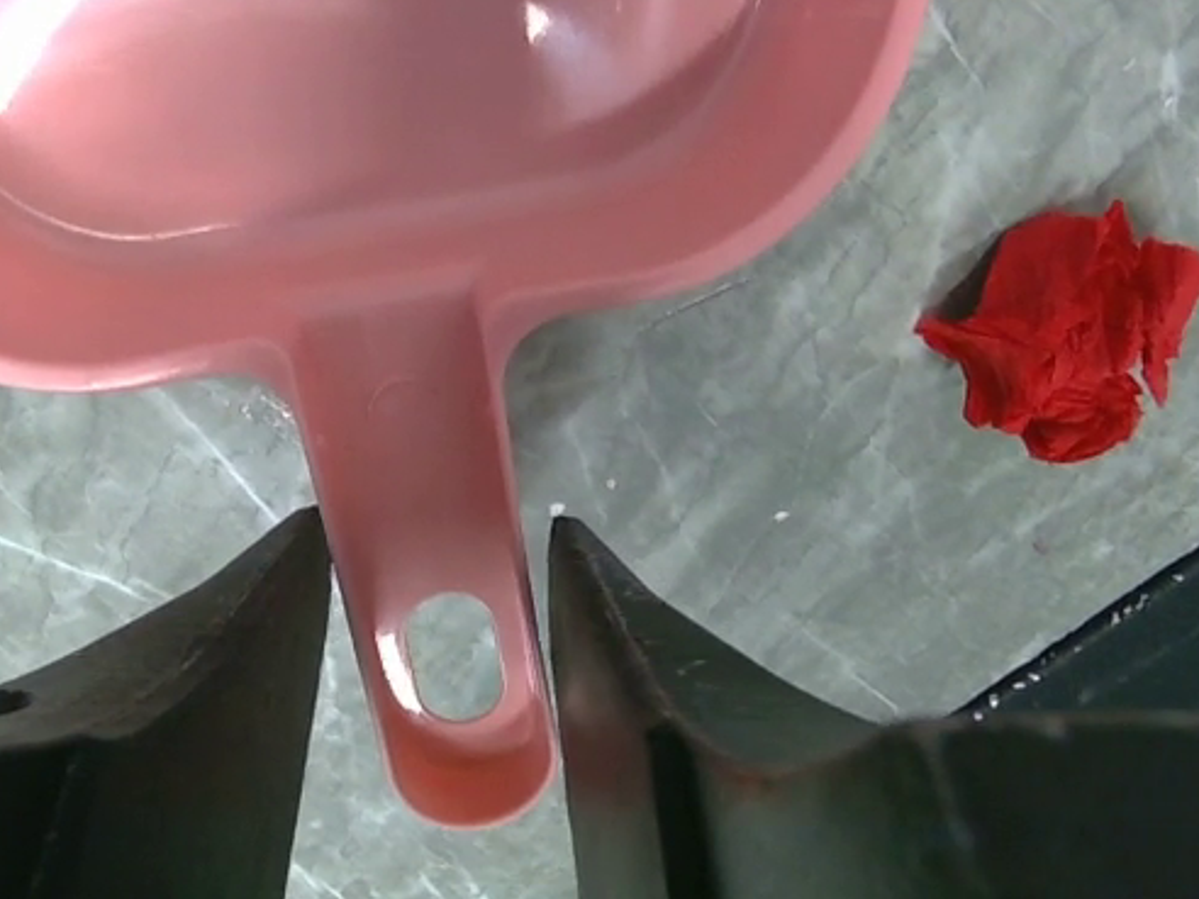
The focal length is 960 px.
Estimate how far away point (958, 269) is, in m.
0.159
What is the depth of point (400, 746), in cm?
14.4
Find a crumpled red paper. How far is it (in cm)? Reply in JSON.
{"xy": [1071, 332], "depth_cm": 14.5}
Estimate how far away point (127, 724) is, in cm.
6.9
